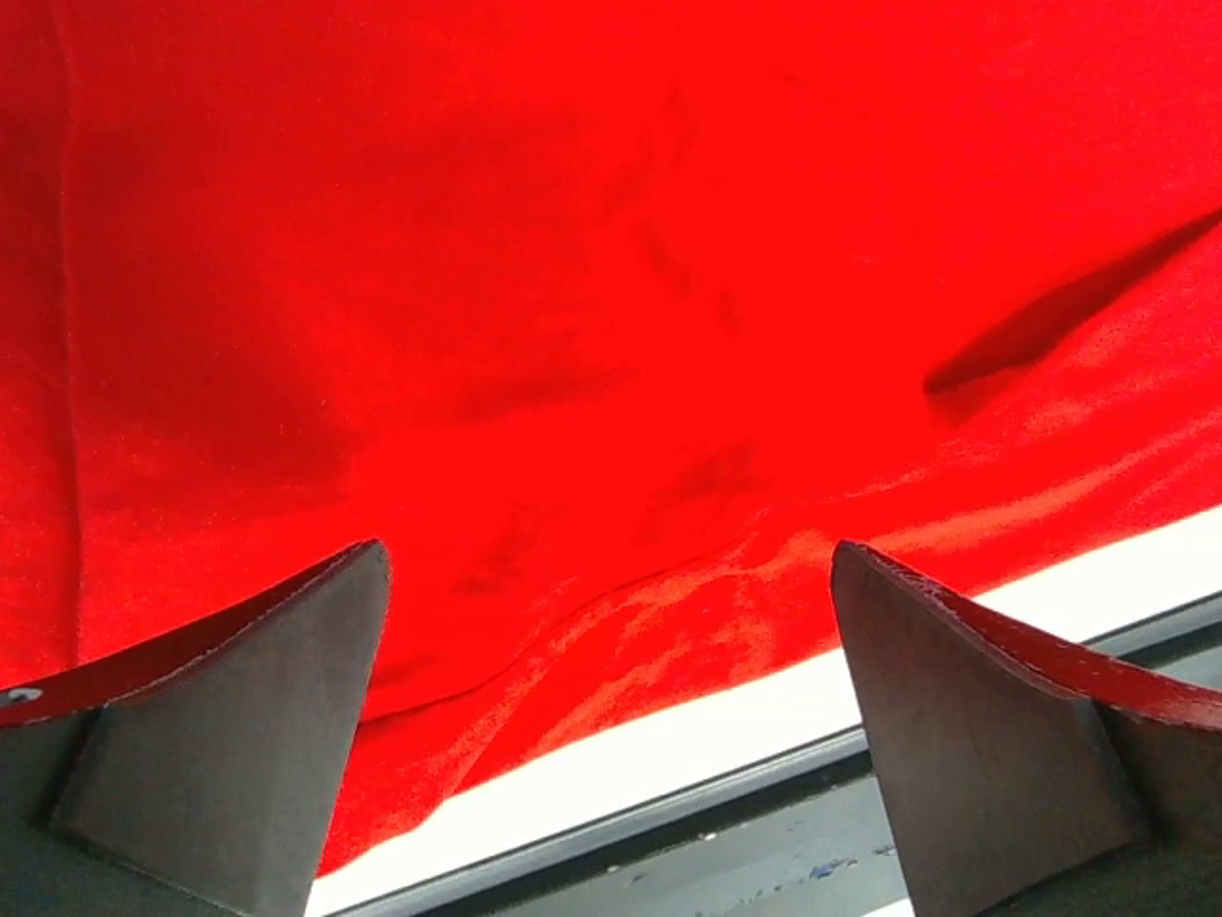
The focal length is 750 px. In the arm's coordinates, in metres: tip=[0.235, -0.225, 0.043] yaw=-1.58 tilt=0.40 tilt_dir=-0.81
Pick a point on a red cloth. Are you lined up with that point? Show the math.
Red cloth: pixel (604, 304)
Going straight down, the gripper lands at: (556, 473)
Error right in the image ~ 0.012 m
Error up in the image ~ 0.040 m
Image right, in the arm's axes = (cos(yaw), sin(yaw)) = (cos(-1.58), sin(-1.58)) = (-0.009, -1.000)
Image up, in the arm's axes = (-sin(yaw), cos(yaw)) = (1.000, -0.009)
Move = error right * image right + error up * image up = 0.012 * (-0.009, -1.000) + 0.040 * (1.000, -0.009) = (0.040, -0.012) m
Target = tip + move = (0.235, -0.225) + (0.040, -0.012) = (0.275, -0.237) m
Distance to move = sqrt(0.040**2 + (-0.012)**2) = 0.042 m
Lined up (within 0.02 m)? 0.042 >= 0.02, so no
